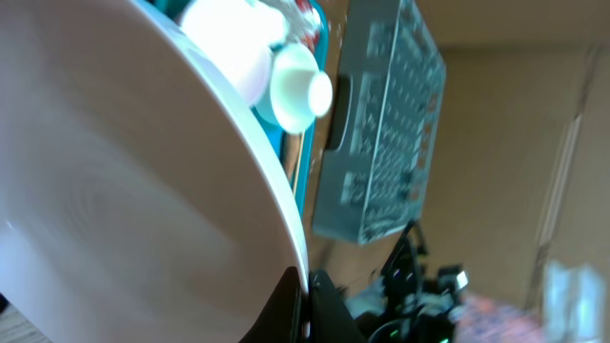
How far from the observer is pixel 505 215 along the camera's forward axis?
0.970 meters

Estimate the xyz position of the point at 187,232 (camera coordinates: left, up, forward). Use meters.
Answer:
(0.044, -0.022, 0.115)

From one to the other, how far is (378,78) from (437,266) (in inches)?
30.66

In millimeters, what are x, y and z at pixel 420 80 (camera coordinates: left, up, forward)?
(-293, 234, 786)

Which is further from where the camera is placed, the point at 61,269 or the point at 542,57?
the point at 542,57

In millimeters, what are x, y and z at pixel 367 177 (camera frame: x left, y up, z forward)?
(-114, -10, 573)

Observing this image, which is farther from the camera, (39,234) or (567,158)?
(567,158)

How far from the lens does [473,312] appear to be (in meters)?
1.010

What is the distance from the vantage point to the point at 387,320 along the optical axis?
0.569 m

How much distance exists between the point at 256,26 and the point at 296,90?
0.283 feet

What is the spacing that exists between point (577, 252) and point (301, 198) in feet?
2.858

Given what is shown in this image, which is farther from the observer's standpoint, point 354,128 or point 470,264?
point 470,264

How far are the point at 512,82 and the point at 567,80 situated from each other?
134 mm

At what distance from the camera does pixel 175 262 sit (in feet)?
0.392

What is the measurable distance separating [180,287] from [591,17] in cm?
103.7

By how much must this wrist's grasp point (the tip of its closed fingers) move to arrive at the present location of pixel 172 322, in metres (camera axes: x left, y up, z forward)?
(0.054, -0.028, 0.031)

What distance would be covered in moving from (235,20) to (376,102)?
12.70 inches

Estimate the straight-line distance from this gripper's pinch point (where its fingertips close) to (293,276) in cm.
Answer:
1.4

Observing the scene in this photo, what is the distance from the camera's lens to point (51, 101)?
0.328ft

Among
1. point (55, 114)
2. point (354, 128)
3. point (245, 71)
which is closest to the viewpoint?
point (55, 114)

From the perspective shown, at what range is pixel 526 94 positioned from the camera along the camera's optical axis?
938mm

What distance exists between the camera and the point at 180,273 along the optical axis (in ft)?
0.397

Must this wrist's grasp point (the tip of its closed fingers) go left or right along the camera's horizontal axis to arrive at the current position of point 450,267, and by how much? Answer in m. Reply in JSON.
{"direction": "right", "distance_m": 0.255}

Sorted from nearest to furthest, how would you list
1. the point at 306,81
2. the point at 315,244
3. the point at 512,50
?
the point at 306,81 → the point at 315,244 → the point at 512,50

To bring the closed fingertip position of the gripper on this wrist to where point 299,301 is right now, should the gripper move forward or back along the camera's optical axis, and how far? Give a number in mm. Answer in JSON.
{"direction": "back", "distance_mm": 23}

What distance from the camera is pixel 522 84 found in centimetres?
94.3

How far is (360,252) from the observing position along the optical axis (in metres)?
0.886
